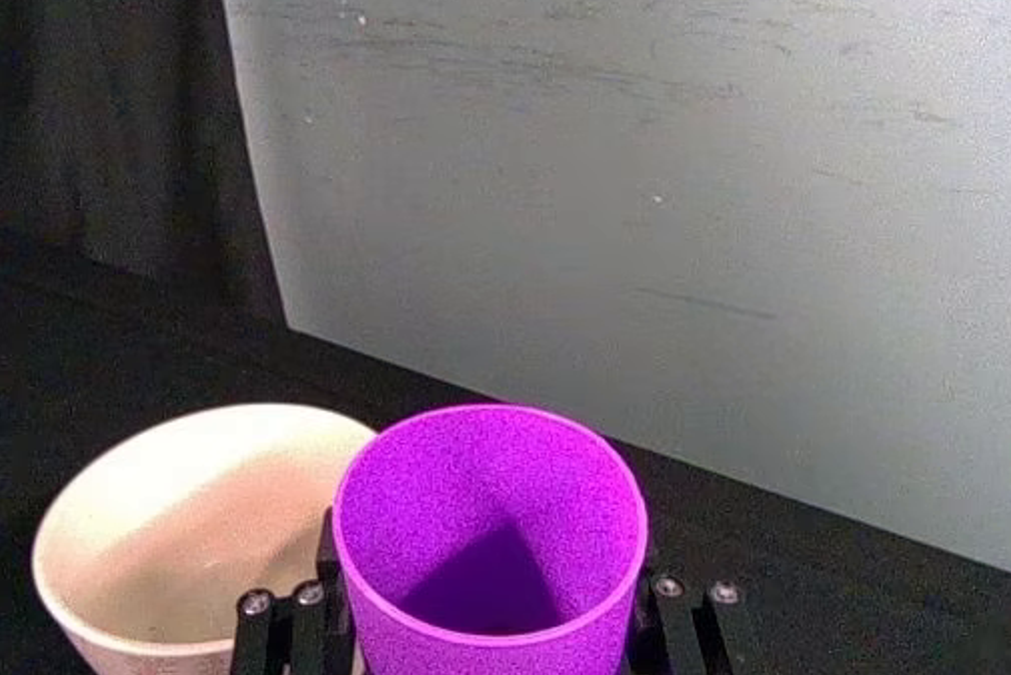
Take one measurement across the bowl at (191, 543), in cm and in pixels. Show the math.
True size ~ 12.3 cm
Edges: (96, 672), (271, 404)
Size in pixels = sqrt((271 - 96)**2 + (672 - 404)**2) = 320 px
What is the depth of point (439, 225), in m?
0.85
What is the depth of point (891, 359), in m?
0.63
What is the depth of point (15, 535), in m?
0.39
